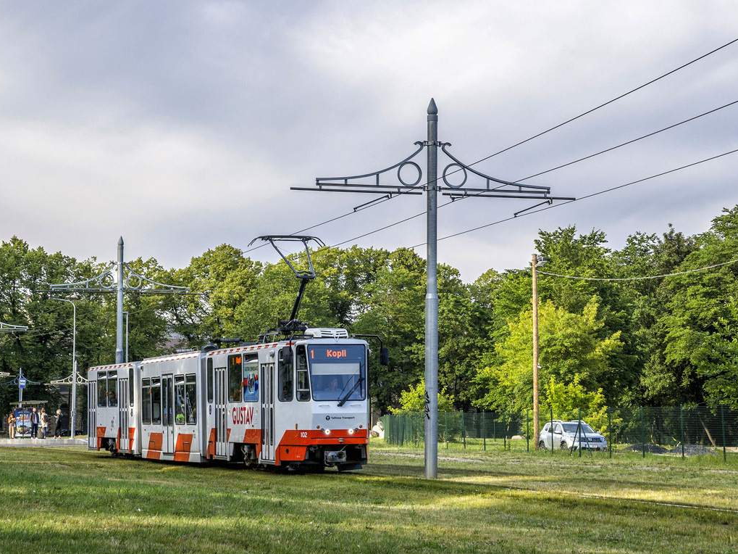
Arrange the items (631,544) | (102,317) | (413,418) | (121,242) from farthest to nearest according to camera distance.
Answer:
(102,317), (413,418), (121,242), (631,544)

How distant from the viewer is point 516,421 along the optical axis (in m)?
48.9

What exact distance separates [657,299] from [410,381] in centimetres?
1839

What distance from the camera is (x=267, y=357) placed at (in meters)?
24.3

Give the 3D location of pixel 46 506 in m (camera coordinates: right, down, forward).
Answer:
(-4.16, 2.96, 12.63)

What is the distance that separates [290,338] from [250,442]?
9.93ft

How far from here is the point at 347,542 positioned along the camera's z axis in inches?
398

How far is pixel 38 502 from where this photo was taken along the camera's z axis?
13138 millimetres

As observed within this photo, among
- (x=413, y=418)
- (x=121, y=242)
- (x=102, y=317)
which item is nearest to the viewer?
(x=121, y=242)

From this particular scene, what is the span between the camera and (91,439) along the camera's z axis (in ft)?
124

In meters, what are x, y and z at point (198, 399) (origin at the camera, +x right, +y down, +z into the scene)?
(-4.83, 3.47, 27.81)

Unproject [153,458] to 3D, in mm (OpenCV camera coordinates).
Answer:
(-6740, 5687, 30797)

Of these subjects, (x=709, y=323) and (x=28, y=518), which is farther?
(x=709, y=323)

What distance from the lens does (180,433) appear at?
29.1 metres

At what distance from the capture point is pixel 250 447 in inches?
994

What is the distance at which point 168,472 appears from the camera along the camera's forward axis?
938 inches

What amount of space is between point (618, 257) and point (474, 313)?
11.3 m

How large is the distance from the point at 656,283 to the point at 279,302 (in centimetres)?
2626

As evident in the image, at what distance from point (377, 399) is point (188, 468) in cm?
5101

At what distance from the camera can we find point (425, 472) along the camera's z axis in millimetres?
22229

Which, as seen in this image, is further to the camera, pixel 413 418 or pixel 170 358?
pixel 413 418

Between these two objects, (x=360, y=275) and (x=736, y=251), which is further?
(x=360, y=275)

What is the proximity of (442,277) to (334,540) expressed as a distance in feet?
228
